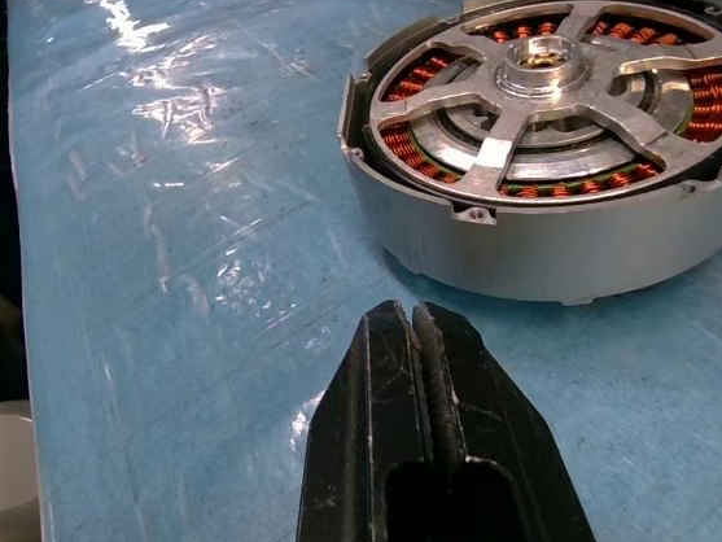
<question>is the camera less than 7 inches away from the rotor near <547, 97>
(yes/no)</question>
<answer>yes</answer>
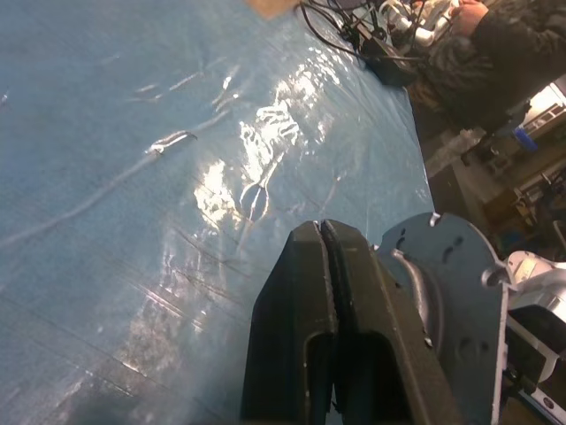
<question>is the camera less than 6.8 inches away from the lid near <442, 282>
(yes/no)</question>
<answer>yes</answer>
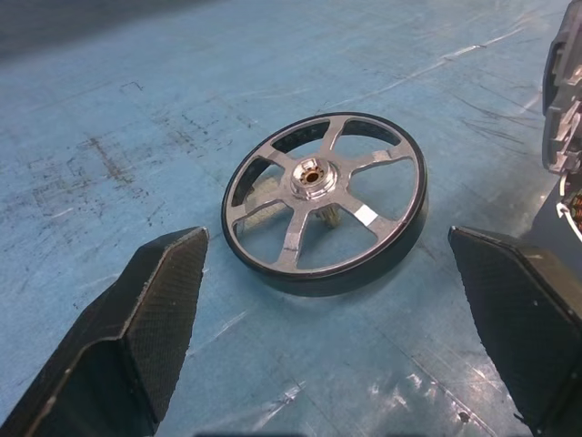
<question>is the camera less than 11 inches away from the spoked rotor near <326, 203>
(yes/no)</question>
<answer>yes</answer>
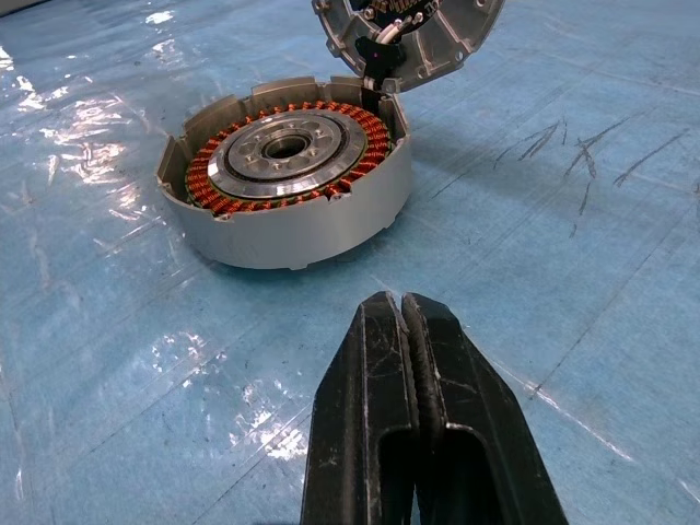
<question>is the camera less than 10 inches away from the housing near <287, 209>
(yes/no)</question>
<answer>yes</answer>
